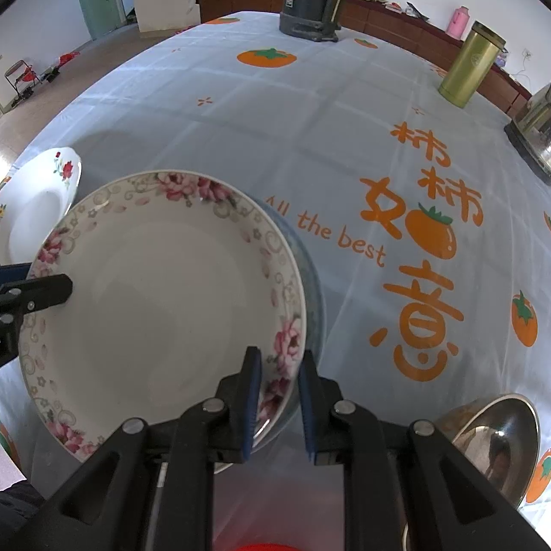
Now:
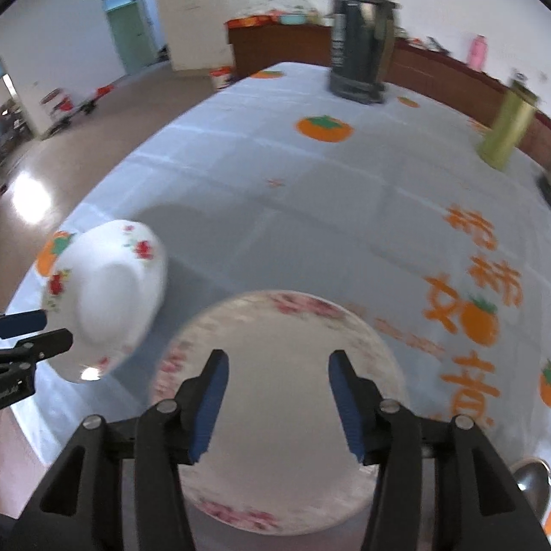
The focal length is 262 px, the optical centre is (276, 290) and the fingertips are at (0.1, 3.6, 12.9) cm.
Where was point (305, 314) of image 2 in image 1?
[192, 198]
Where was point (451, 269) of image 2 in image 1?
[394, 176]
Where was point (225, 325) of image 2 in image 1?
[106, 211]
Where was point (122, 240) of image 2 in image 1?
[52, 167]
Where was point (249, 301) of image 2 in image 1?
[133, 182]
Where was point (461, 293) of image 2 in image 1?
[406, 199]
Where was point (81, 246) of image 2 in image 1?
[17, 181]
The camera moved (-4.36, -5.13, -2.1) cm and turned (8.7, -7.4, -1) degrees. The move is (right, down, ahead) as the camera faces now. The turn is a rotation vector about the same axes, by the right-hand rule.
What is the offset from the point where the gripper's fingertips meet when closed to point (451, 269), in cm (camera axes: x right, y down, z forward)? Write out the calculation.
In image 1: (394, 176)
Lens distortion: too large to triangulate
Depth ≈ 23.0 cm
Right of the camera ≈ 18.3 cm
Down from the camera ≈ -2.2 cm
Offset = (right, down, depth) - fingertips = (18.3, -2.2, 23.0) - (0.1, 3.6, 12.9) = (18.2, -5.8, 10.1) cm
Between the fingers? no
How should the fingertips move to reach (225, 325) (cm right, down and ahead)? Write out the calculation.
In image 1: (106, 211)
Lens distortion: too large to triangulate
Depth ≈ 19.2 cm
Right of the camera ≈ -3.9 cm
Down from the camera ≈ 2.5 cm
Offset = (right, down, depth) - fingertips = (-3.9, 2.5, 19.2) - (0.1, 3.6, 12.9) = (-4.0, -1.1, 6.3) cm
Between the fingers? no
